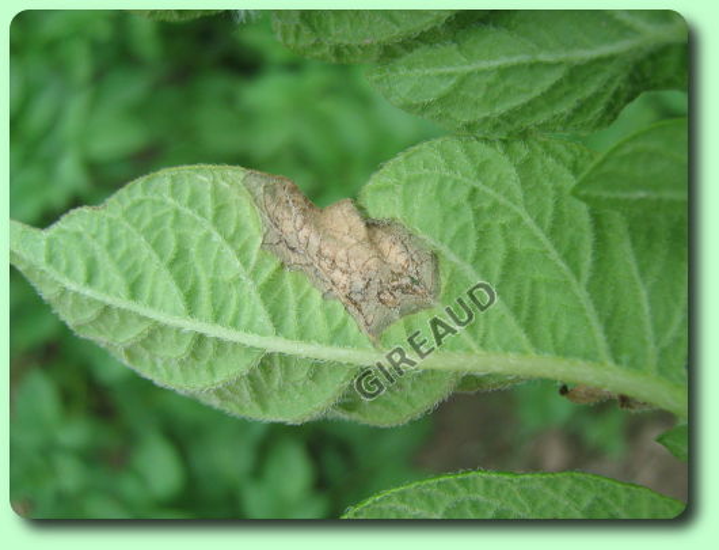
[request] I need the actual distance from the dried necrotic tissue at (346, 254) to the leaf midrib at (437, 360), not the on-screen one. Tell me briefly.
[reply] roughly 1.4 cm
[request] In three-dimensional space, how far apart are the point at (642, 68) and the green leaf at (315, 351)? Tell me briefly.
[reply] Close to 4.2 cm.
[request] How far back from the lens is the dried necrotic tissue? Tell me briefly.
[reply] 12.1 cm, roughly.
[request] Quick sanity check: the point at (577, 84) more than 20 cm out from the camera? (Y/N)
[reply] N.
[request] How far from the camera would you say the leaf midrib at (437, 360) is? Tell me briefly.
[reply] Maybe 11.8 cm.
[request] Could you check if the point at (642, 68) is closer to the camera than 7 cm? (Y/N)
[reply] N.
